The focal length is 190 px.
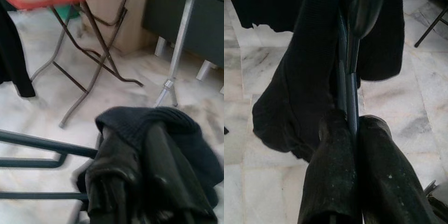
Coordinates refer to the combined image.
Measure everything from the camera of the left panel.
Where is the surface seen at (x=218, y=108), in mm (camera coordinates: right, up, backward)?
(699, 26, -1242)

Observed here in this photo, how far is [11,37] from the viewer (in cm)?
58.7

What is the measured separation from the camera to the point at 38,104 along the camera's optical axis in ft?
3.744

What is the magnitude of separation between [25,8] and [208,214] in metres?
0.486

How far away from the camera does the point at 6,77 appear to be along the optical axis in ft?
2.129

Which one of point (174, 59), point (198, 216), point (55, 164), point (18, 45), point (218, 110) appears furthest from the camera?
point (218, 110)

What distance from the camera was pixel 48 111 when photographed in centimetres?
110.8

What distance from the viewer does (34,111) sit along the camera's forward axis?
1101mm

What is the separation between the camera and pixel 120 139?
7.2 centimetres

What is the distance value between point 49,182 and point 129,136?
883 mm

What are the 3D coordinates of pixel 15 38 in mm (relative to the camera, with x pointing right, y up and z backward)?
(-316, 240, -611)

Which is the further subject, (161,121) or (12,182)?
(12,182)

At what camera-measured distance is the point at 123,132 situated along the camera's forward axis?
0.239 feet

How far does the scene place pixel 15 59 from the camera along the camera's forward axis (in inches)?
23.88

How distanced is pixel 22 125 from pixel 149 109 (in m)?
1.061

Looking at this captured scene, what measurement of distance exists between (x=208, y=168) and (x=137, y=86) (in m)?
1.231

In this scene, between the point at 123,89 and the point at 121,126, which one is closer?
the point at 121,126

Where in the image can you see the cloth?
(162, 125)
